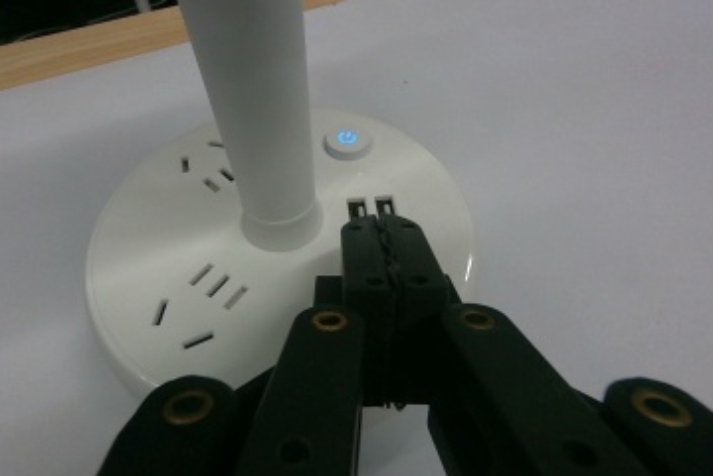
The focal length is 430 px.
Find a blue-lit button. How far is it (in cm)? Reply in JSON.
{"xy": [347, 143], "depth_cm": 14.7}
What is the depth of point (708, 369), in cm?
13.1
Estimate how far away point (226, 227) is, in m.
0.129
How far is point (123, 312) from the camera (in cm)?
11.3
